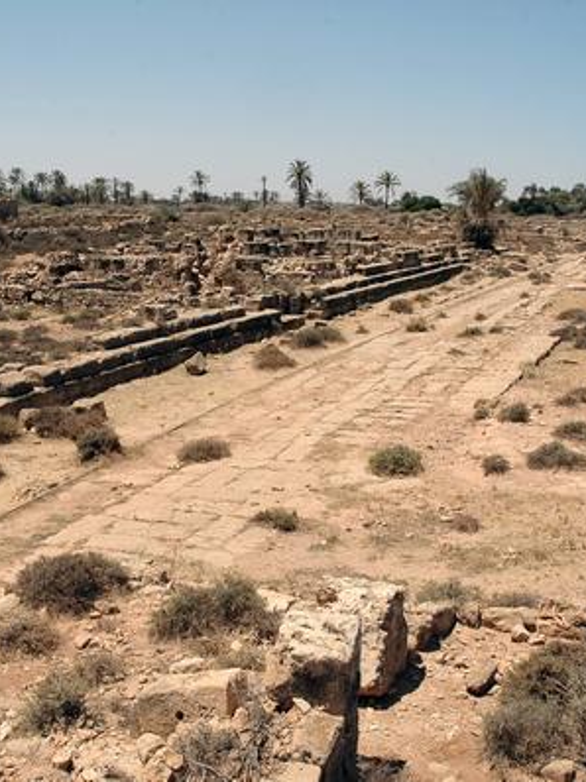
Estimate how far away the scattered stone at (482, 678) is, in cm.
598.0
